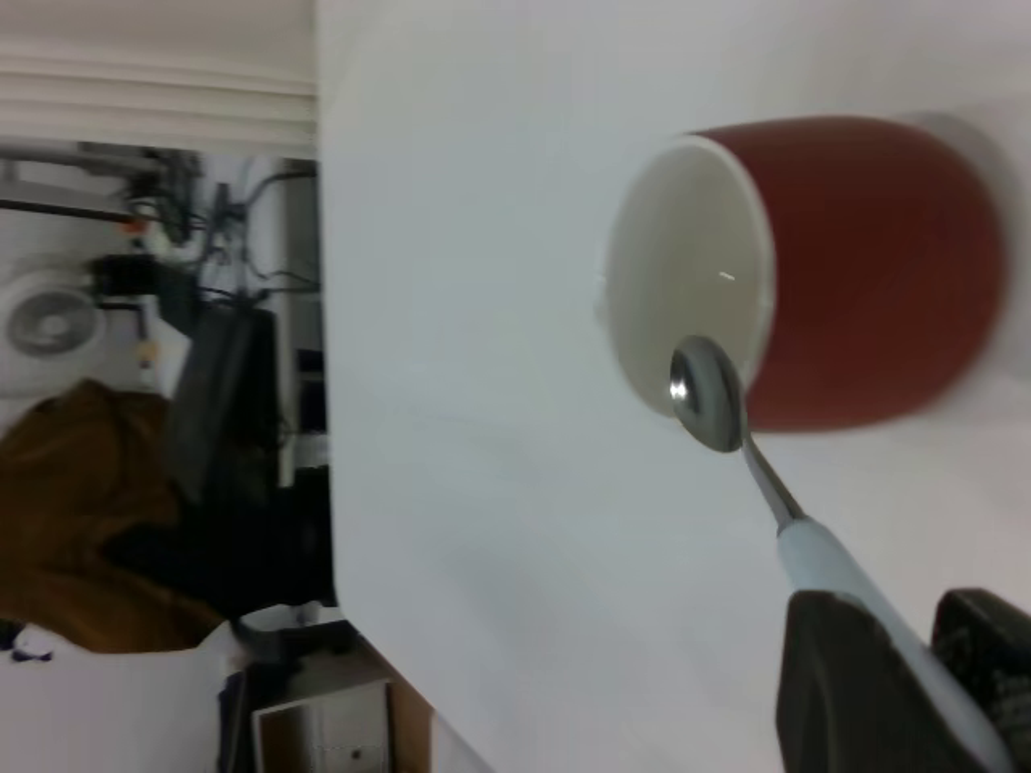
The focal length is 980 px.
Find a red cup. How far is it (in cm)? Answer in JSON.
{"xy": [825, 245], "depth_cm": 24.0}
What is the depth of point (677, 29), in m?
0.405
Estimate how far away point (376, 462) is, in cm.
77.6
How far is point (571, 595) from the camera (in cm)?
51.7
